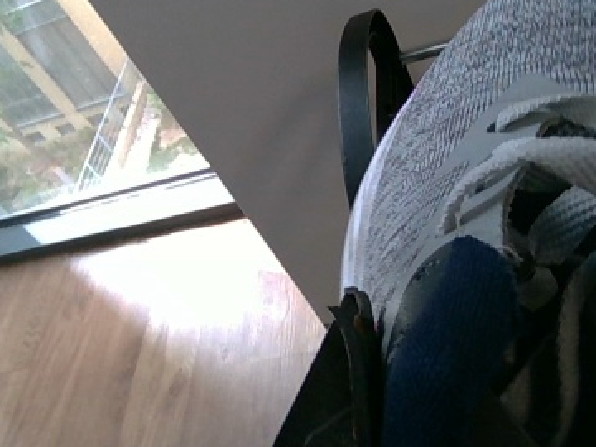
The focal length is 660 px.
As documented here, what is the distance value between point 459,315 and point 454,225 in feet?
0.096

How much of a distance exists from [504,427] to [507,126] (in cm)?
5.7

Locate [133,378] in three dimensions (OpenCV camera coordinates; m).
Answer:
(-0.364, 0.340, 1.502)

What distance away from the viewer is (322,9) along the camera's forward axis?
0.436 metres

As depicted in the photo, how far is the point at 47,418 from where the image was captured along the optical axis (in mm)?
1520

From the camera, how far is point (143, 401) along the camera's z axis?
144.5 cm

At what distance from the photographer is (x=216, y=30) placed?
459 mm

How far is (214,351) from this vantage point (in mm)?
1472

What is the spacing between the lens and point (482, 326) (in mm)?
66

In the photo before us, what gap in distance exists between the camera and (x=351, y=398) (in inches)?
2.83

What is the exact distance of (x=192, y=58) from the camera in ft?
1.579

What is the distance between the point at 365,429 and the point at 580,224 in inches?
2.34

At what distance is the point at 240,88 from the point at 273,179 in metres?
0.100

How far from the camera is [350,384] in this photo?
7.4 cm

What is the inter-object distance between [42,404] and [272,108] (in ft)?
4.226

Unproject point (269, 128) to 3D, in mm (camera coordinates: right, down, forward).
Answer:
(-23, -77, 530)

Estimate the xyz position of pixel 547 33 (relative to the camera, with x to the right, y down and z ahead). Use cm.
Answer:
(5.4, -4.1, 13.8)

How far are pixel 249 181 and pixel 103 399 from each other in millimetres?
1079
